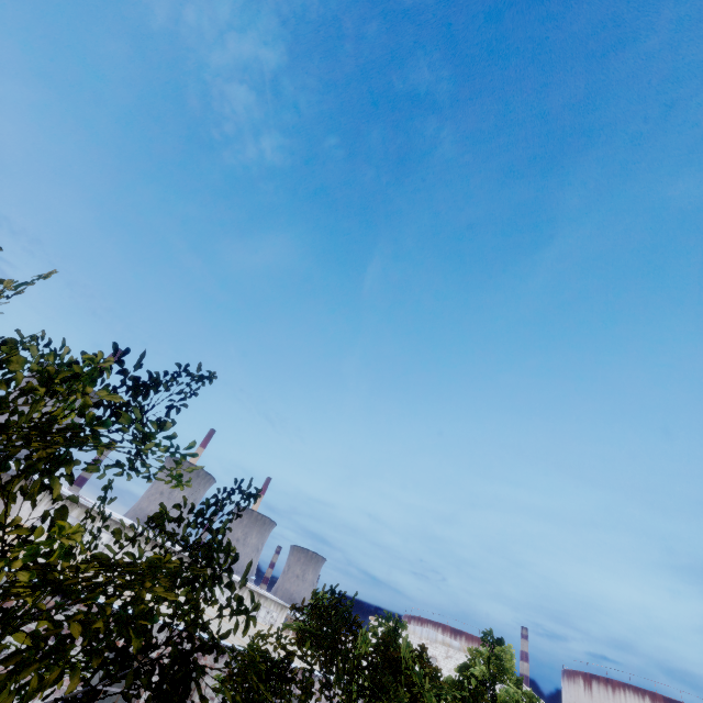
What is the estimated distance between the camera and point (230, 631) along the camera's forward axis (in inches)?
123

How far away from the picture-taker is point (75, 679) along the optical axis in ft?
7.23

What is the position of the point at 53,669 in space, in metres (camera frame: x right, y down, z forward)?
(-2.42, 2.58, 2.85)

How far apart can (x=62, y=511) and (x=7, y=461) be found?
0.81 meters

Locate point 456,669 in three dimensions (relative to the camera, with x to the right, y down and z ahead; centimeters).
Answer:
(653, 1980, 2189)

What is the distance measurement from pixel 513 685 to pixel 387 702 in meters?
33.5

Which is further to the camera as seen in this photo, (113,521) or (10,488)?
(113,521)

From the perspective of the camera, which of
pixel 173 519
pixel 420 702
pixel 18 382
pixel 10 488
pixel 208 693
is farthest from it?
pixel 208 693

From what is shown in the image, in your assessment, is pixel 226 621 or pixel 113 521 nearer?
pixel 226 621

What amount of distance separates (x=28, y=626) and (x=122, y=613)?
858 cm

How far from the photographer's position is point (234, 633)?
309cm

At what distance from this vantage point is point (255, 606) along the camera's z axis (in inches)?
124

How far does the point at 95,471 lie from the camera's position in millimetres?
4840

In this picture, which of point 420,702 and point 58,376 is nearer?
point 58,376

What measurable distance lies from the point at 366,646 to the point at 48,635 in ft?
33.5

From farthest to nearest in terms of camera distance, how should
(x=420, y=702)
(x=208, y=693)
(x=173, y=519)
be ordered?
(x=208, y=693) > (x=420, y=702) > (x=173, y=519)

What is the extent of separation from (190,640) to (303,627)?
8.14 metres

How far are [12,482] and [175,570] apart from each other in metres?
1.35

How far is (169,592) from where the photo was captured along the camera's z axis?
2.95 metres

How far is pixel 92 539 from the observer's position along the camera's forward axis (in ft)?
16.6

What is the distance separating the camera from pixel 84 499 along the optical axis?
1131 inches

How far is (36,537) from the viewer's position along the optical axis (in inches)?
98.0

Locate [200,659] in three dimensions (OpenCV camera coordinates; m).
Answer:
(-4.76, 9.70, 11.07)
